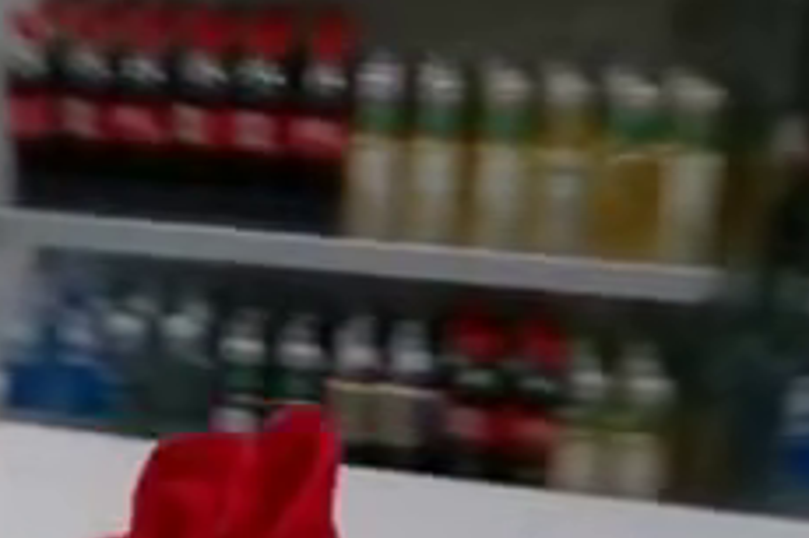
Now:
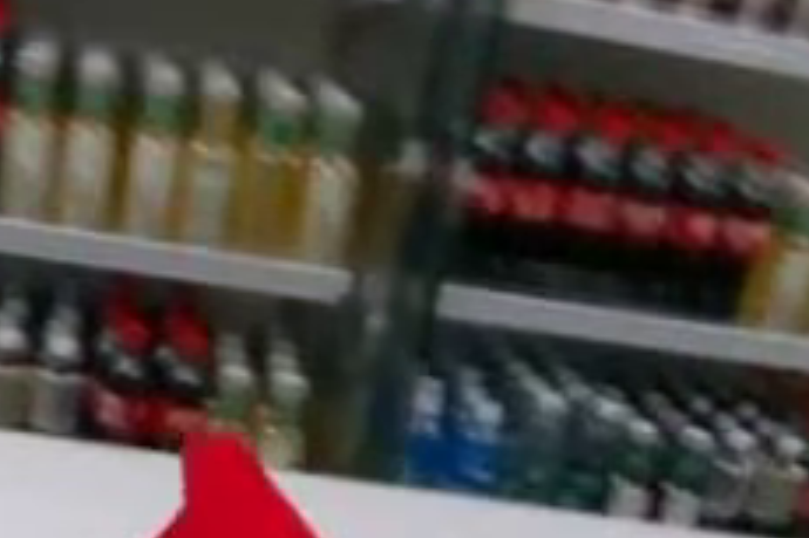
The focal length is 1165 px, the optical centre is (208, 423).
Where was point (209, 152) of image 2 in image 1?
[557, 157]
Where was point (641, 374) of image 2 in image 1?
out of view
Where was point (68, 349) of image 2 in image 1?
[418, 364]
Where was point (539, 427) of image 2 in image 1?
out of view
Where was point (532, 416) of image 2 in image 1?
out of view
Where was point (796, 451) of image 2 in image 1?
out of view
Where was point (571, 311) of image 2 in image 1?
out of view
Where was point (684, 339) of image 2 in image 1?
out of view
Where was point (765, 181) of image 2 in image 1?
out of view
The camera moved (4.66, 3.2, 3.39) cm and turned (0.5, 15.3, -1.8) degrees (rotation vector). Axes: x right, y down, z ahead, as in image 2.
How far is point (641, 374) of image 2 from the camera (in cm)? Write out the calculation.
Match in image 1: out of view, so can't triangulate
Depth by eye ≈ 173.7 cm
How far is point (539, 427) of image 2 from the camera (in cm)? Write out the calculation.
Match in image 1: out of view, so can't triangulate
Depth by eye ≈ 151.1 cm
